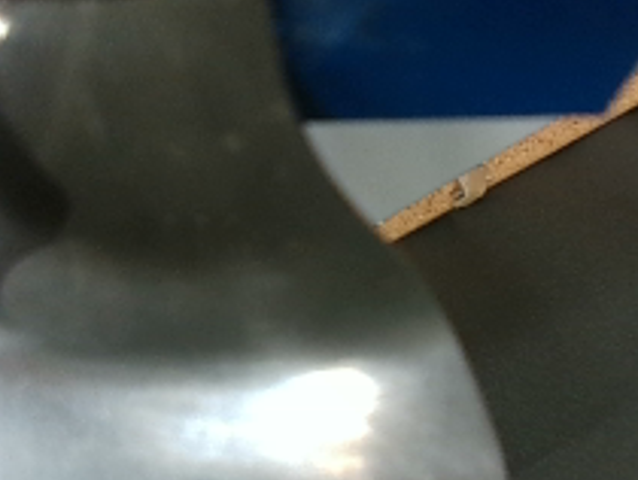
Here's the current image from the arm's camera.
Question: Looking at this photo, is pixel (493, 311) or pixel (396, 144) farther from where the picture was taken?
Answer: Pixel (493, 311).

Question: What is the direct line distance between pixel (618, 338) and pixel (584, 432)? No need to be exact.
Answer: 5 centimeters.

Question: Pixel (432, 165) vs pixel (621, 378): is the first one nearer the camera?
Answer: Yes.

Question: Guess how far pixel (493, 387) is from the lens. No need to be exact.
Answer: 40 centimeters.

